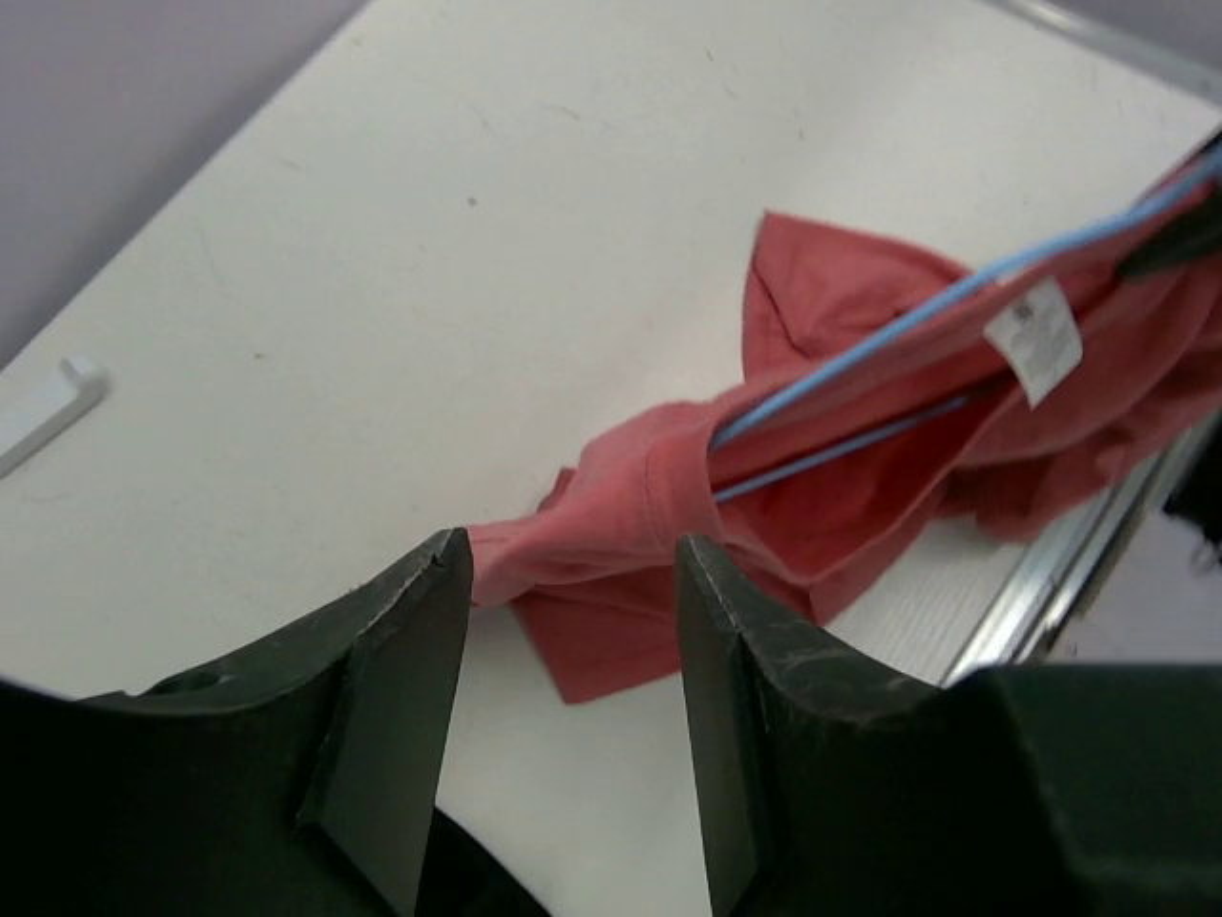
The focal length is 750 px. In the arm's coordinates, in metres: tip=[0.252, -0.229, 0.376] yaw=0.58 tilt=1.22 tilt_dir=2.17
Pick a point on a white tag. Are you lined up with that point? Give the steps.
White tag: at (1037, 339)
Spot straight below the gripper: (633, 670)
Offset right in the image ≈ 0.136 m
Offset up in the image ≈ 0.077 m
Image right, in the arm's axes = (cos(yaw), sin(yaw)) = (cos(0.58), sin(0.58)) = (0.836, 0.548)
Image up, in the arm's axes = (-sin(yaw), cos(yaw)) = (-0.548, 0.836)
Move = offset right × image right + offset up × image up = 0.136 × (0.836, 0.548) + 0.077 × (-0.548, 0.836) = (0.072, 0.139) m
Target = tip + move = (0.252, -0.229) + (0.072, 0.139) = (0.324, -0.090) m
Distance to move = √(0.072² + 0.139²) = 0.157 m
Lined up (within 0.02 m)? 0.157 ≥ 0.02, so no
